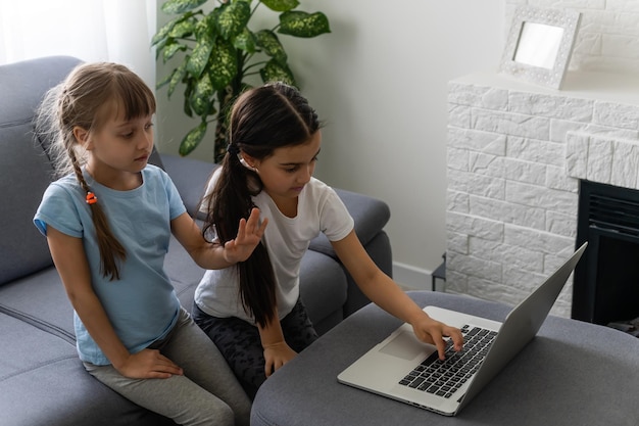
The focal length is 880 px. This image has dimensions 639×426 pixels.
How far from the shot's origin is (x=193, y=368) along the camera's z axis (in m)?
1.81

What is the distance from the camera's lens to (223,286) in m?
1.86

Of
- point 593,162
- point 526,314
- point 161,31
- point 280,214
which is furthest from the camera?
point 161,31

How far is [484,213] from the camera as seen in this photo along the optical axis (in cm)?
268

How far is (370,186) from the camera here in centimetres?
320

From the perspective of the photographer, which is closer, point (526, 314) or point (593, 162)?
point (526, 314)

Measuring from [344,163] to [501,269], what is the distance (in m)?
0.79

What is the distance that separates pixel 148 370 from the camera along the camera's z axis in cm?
173

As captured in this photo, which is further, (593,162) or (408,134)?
(408,134)

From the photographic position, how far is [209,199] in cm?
181

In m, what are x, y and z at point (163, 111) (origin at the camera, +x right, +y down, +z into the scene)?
(-0.58, -0.37, 3.27)

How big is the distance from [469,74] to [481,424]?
151cm

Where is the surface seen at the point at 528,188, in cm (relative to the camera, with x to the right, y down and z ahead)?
(61, -7, 256)

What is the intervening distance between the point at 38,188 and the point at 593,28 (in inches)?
62.9

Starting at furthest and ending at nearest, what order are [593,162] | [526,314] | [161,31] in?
[161,31]
[593,162]
[526,314]

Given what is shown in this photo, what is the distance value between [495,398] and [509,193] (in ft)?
3.79

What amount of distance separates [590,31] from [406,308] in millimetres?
1207

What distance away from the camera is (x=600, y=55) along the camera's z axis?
100 inches

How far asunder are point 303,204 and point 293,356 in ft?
1.03

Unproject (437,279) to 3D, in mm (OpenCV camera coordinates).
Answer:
(401, 226, 3000)

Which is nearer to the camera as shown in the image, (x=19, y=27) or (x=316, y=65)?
(x=19, y=27)

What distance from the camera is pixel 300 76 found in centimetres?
324

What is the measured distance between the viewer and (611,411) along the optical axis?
1512 mm
